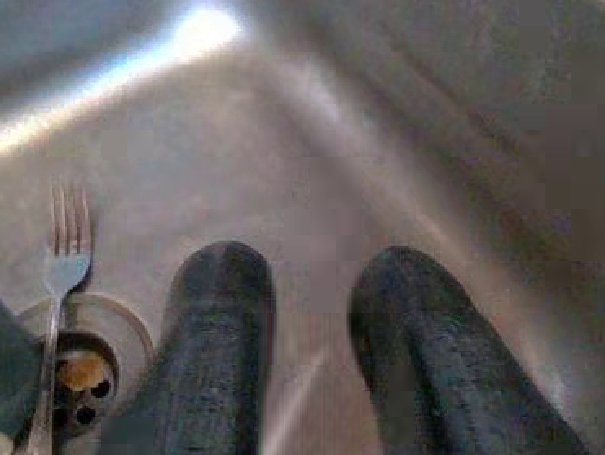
From the lens, the fork at x=44, y=382 is about 285 mm away.
Pixel x=38, y=353 has a depth from the camera of 286 mm.
The distance between the lens and pixel x=424, y=374 is 72 mm.
